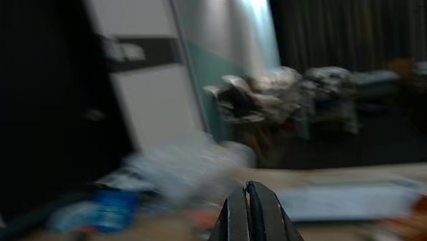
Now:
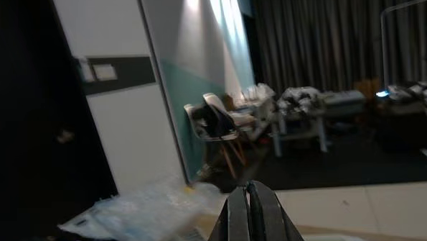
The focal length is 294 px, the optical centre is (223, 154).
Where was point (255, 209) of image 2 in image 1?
on the gripper
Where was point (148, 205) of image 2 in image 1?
[183, 154]
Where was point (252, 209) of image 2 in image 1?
on the gripper
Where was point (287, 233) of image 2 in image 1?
on the gripper
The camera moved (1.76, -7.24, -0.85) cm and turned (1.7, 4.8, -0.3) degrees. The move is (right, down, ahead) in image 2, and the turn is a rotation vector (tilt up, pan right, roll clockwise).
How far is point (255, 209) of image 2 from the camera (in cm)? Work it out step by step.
Match in image 1: it moves with the camera, so can't triangulate
Estimated depth ≈ 8.5 cm
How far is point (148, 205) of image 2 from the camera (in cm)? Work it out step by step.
Match in image 1: (183, 154)
Lens distortion: small
Without the rotation = (183, 154) rotated by (-1.7, -4.8, 0.3) degrees = (158, 163)
Shift in y = 163 - 205 = -42 px
Pixels from centre = 163 - 154 = 9 px
Depth = (focal length × move down - pixels from centre × move ahead) / shift = (294 × (-7.24) - 9 × (-0.85)) / (-42) = (-2128.56 - (-7.65)) / (-42) = -2120.91 / (-42) = 50.5 cm
